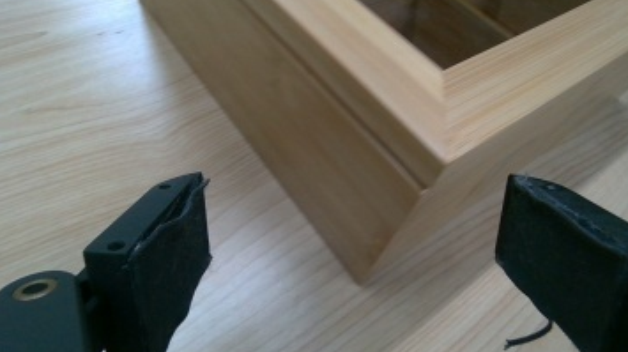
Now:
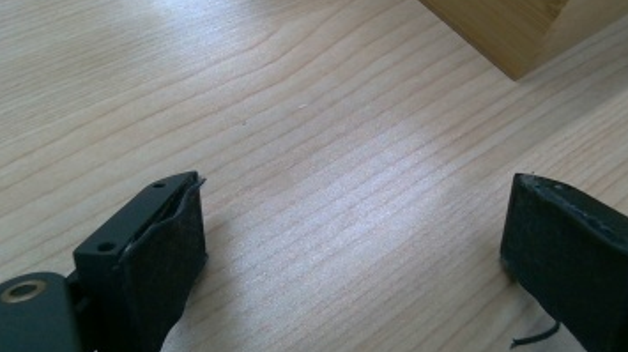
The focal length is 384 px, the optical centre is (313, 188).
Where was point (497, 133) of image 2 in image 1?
[340, 336]
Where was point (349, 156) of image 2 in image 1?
out of view
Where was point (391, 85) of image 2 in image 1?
[260, 288]
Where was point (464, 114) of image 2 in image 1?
[316, 317]
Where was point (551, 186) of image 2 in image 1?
on the gripper
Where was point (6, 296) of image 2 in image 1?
on the gripper
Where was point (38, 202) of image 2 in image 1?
out of view
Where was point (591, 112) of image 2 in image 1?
[415, 314]
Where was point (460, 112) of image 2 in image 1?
[313, 315]
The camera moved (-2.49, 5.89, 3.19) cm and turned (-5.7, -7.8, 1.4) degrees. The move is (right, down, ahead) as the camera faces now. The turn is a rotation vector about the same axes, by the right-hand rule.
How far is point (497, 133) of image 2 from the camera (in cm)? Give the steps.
Same point in image 1: (340, 336)
Lens distortion: small
Corrected for the turn = (340, 336) rotated by (5.7, 7.8, -1.4) degrees = (395, 295)
Disparity in y = 295 - 133 = 162 px
Pixels from centre = 295 - 188 = 107 px
Depth = (focal length * move down - pixels from centre * move ahead) / disparity = (384 * 5.89 - 107 * 3.19) / 162 = (2261.76 - 341.33) / 162 = 1920.43 / 162 = 11.9 cm
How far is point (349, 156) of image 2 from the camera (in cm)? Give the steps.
Same point in image 1: out of view, so can't triangulate
Depth by eye ~ 11.4 cm
